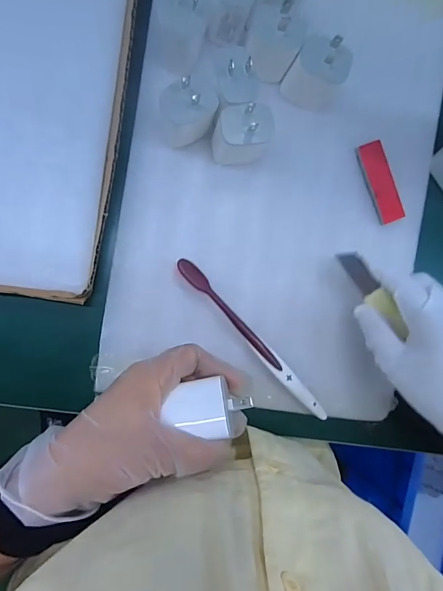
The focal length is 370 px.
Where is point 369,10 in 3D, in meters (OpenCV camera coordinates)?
(0.135, -0.260, 0.337)

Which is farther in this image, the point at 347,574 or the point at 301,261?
the point at 301,261

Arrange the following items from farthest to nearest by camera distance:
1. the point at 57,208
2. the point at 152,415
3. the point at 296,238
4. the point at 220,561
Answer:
1. the point at 296,238
2. the point at 57,208
3. the point at 152,415
4. the point at 220,561

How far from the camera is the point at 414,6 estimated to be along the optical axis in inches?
13.44

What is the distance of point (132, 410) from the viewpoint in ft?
0.753

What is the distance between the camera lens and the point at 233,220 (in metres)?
0.319

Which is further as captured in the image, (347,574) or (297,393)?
(297,393)

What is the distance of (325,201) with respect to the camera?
0.336 meters

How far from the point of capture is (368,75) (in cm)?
33.7

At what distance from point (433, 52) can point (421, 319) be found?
0.863ft

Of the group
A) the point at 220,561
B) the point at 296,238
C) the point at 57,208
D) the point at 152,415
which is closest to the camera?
the point at 220,561

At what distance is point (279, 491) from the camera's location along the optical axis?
242 millimetres

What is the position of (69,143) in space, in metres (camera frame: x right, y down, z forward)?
(-0.124, -0.123, 0.300)

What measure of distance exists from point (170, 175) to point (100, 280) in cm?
10.5

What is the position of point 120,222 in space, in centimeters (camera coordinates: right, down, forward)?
(-8.2, -6.0, 30.2)

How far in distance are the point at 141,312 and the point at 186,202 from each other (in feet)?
0.327

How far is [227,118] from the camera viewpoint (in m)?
0.270

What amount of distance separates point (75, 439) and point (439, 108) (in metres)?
0.413

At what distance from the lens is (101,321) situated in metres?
0.304

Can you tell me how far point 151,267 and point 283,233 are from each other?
121mm

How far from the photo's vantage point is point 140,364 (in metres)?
0.249

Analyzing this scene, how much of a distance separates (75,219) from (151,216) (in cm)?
6.0

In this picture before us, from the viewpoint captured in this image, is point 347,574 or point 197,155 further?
point 197,155
